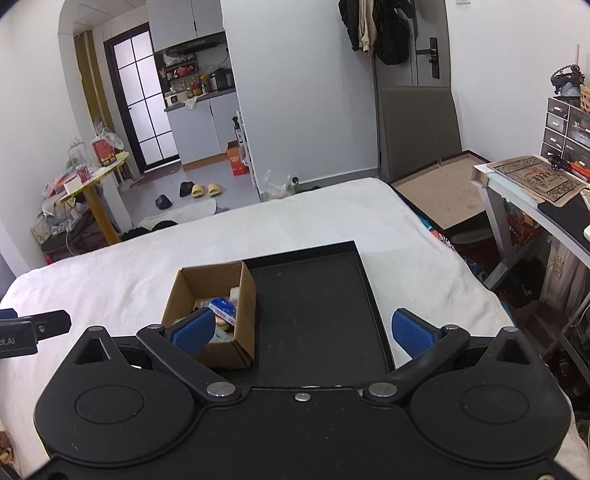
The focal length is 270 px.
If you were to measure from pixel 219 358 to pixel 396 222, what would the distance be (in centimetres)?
56.5

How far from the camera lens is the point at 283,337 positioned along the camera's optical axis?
1.633ft

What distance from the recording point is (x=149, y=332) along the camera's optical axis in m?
0.08

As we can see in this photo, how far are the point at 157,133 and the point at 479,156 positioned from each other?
3324mm

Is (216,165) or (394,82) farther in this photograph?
(216,165)

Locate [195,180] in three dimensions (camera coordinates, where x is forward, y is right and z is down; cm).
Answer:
(247.5, -104.0, -61.5)

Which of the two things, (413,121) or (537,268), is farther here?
(413,121)

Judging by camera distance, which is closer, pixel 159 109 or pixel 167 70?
pixel 167 70

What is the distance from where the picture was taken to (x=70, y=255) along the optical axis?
1.19m

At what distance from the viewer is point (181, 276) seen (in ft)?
1.78

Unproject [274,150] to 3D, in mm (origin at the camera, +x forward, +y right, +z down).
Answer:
(1746, -188, -617)

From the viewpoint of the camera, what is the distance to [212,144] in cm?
268.1

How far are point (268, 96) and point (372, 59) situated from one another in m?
0.74

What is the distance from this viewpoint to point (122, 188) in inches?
107.26

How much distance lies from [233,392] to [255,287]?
51.2cm

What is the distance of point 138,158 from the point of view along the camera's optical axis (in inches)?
115.08

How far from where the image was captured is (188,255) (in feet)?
2.52

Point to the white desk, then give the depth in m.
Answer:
(514, 188), 0.401 m
